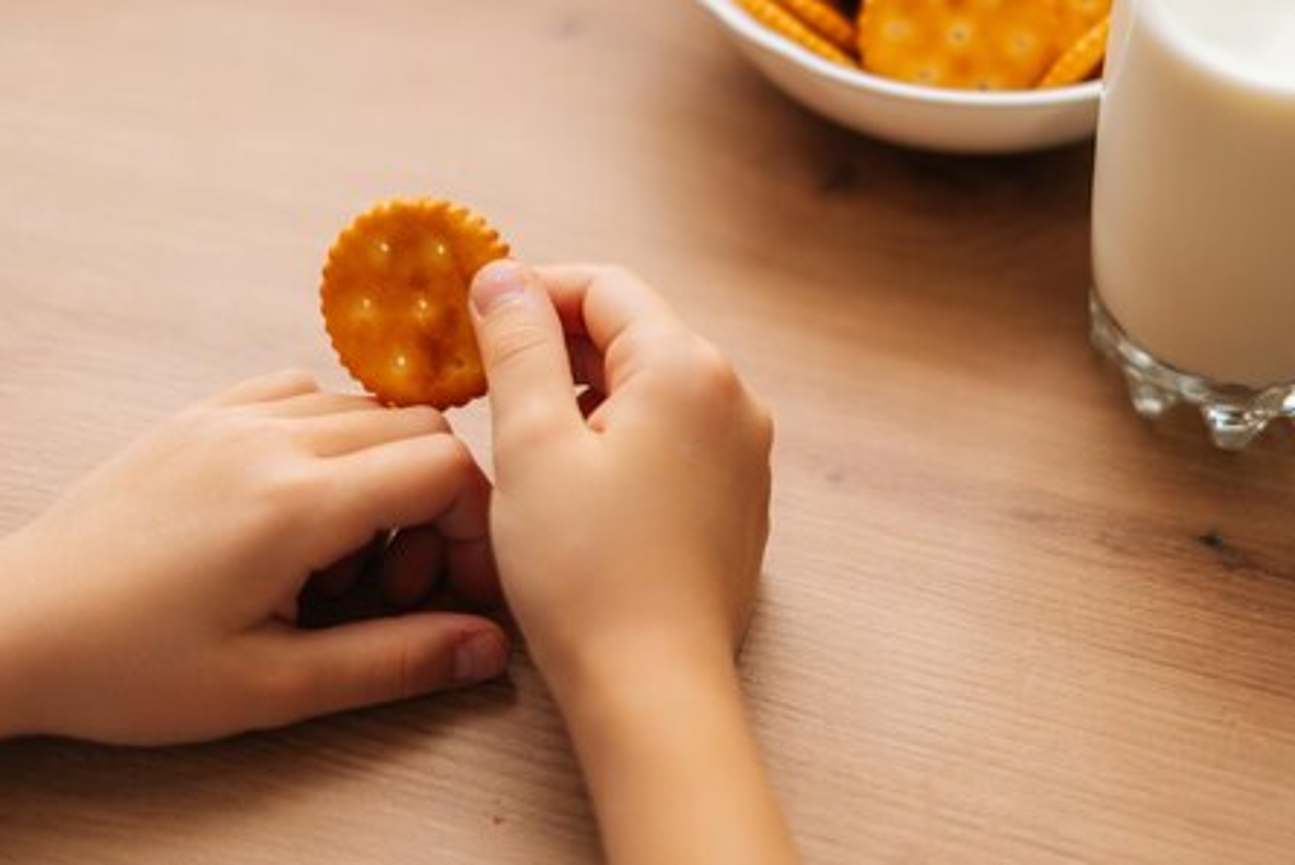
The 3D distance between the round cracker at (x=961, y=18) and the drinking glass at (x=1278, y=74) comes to 11.1 centimeters.
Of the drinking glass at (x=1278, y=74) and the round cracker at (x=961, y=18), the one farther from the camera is the round cracker.
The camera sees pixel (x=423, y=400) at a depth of 58.9 centimeters.
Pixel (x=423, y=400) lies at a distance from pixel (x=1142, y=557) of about 15.3 centimeters.
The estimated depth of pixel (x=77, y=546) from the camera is 55.2 centimeters.
